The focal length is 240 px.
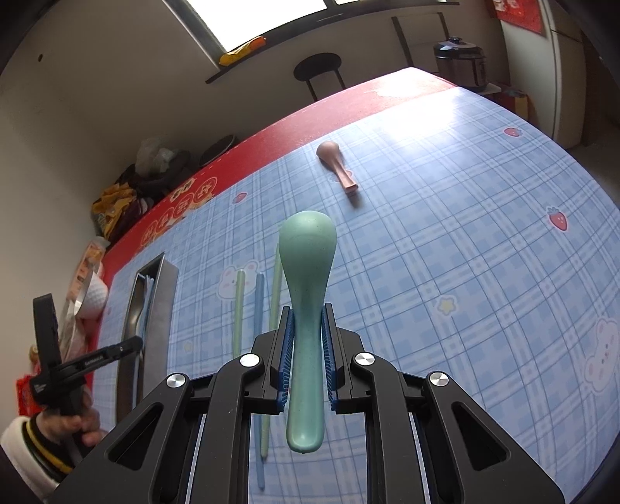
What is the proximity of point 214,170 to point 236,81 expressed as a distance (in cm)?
78.6

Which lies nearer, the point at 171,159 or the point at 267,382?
the point at 267,382

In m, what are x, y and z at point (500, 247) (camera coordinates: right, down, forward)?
(0.168, -0.008, 0.157)

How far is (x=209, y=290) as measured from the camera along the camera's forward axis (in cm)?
29.3

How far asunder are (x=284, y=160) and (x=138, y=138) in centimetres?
122.5

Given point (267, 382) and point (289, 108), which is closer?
point (267, 382)

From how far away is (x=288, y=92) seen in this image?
101.2 cm

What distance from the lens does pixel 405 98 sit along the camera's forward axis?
34.8 centimetres

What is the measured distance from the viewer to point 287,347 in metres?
0.093

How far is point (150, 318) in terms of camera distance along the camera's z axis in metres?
0.260

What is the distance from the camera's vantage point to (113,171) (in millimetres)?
1023

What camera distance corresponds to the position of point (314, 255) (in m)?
0.129

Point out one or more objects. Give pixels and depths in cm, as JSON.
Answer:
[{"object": "pink spoon", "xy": [337, 165], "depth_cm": 30.1}, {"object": "green spoon", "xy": [307, 279], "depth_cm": 12.7}]

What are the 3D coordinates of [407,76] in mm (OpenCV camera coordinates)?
(236, -421, 403)

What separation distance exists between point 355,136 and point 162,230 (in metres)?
0.460

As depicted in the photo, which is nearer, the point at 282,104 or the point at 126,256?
the point at 126,256

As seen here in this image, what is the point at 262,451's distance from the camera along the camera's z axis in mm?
153

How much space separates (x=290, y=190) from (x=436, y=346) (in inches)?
10.57
